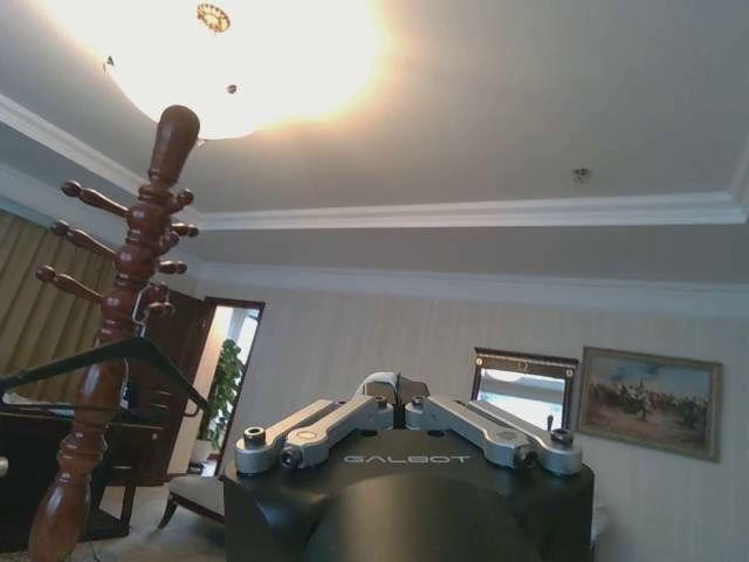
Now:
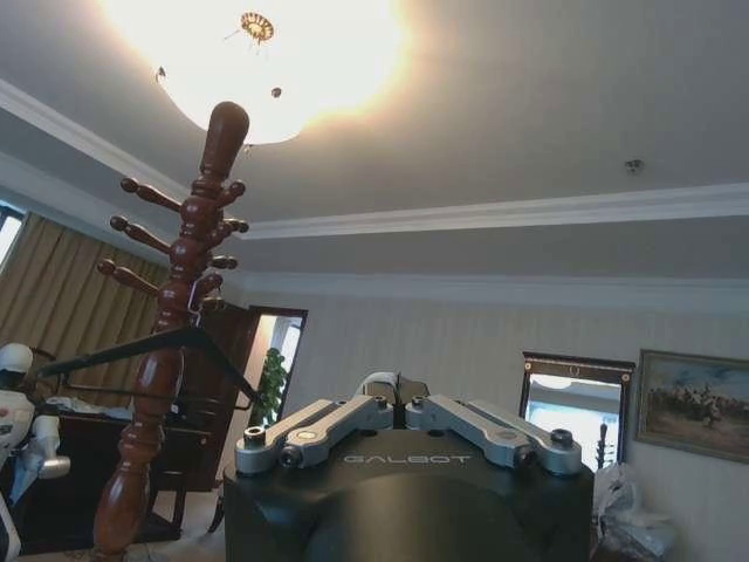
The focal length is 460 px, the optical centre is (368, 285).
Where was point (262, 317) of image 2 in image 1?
[218, 309]
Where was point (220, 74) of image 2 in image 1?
[173, 67]
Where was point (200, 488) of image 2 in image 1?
[151, 483]
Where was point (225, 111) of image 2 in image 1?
[174, 117]
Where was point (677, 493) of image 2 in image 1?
[611, 481]
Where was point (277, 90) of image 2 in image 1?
[233, 87]
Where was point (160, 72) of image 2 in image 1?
[109, 61]
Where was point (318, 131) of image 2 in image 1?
[277, 126]
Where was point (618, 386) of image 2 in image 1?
[562, 381]
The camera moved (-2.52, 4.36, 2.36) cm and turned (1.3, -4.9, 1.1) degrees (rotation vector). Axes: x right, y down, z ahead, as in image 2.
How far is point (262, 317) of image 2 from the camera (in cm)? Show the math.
Match in image 1: (218, 309)
Lens distortion: small
Corrected for the turn = (218, 309) rotated by (-1.3, 4.9, -1.1) degrees = (261, 321)
Shift in y = 321 - 317 = 4 px, too small to triangulate
Depth ~ 535.7 cm
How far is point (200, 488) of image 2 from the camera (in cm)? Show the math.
Match in image 1: (151, 483)
Lens distortion: small
Corrected for the turn = (151, 483) rotated by (-1.3, 4.9, -1.1) degrees = (199, 492)
Shift in y = 492 - 488 = 4 px, too small to triangulate
Depth ~ 475.2 cm
